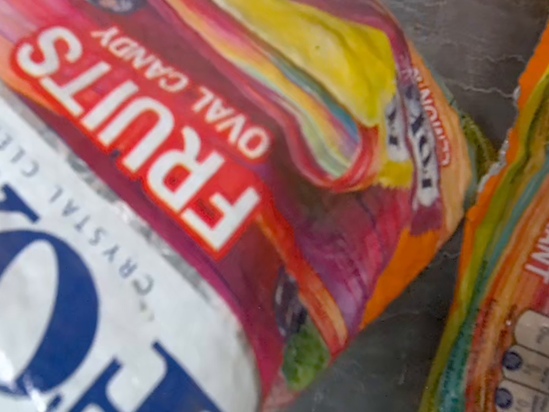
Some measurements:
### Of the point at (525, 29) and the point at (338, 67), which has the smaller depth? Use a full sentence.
Of the point at (525, 29) and the point at (338, 67), the camera is closer to the point at (338, 67).

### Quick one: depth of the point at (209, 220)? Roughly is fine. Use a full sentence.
Seen from the camera, the point at (209, 220) lies at a depth of 7 cm.

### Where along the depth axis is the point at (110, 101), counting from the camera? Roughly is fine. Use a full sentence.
The distance between the lens and the point at (110, 101) is 8 cm.

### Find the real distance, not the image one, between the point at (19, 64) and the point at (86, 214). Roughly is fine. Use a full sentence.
The Euclidean distance from the point at (19, 64) to the point at (86, 214) measures 3 cm.

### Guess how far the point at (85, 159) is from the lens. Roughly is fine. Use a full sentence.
The z-distance from the camera to the point at (85, 159) is 7 cm.

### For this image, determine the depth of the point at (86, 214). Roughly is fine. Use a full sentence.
The distance from the camera to the point at (86, 214) is 7 cm.

